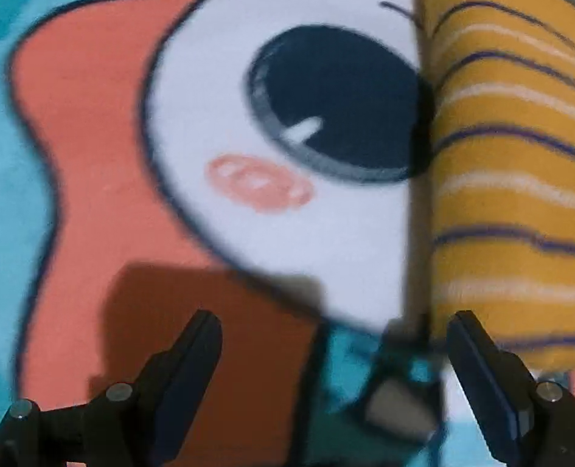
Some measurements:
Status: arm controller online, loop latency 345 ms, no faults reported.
Q1. Find the distance between the surface at (501, 315) and the camera. Answer in a sentence.
A1. The camera is 12.2 centimetres from the surface at (501, 315).

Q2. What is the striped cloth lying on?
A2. A colourful printed surface

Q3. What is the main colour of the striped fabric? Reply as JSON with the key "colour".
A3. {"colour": "mustard yellow"}

Q4. Can you tell if the surface at (357, 4) is closer to the camera than the small mustard-yellow garment at pixel (553, 173)?
A4. No.

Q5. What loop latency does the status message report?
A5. 345 ms

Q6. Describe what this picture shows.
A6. A blurry close-up from a gripper camera shows a striped yellow cloth lying on a colourful surface with a bold cartoon-like print, with two black gripper fingers at the bottom.

